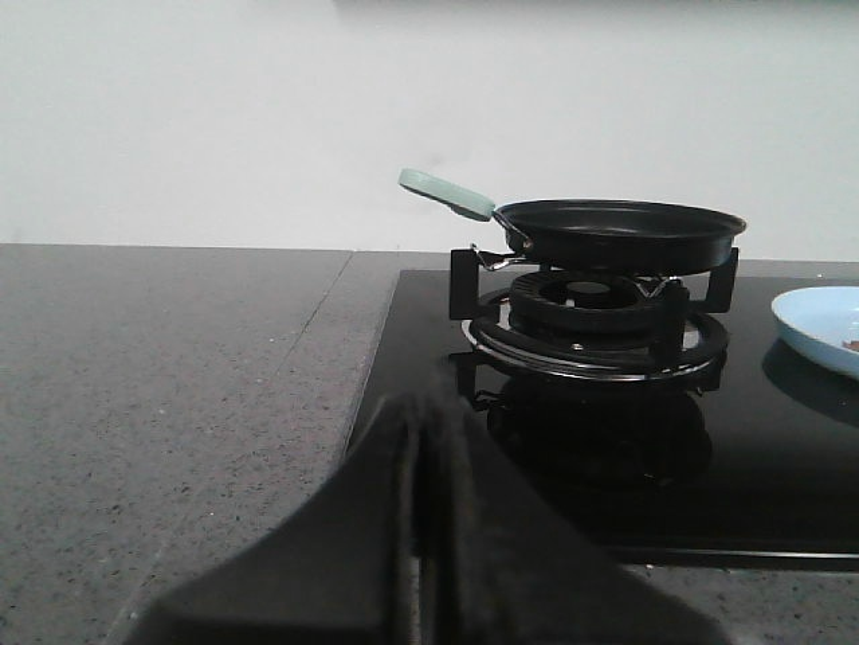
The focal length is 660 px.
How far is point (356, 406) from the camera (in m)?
0.372
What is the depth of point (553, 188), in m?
0.719
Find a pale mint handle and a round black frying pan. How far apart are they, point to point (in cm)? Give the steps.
Pale mint handle: at (466, 202), depth ≈ 40.8 cm
Round black frying pan: at (634, 238), depth ≈ 38.1 cm
Gap across the image ≈ 9.8 cm
Depth gap = 40.8 - 38.1 = 2.7 cm
Straight-line distance = √(gap across the image² + depth gap²) = √(9.8² + 2.7²) = 10.2 cm
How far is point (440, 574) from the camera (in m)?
0.082
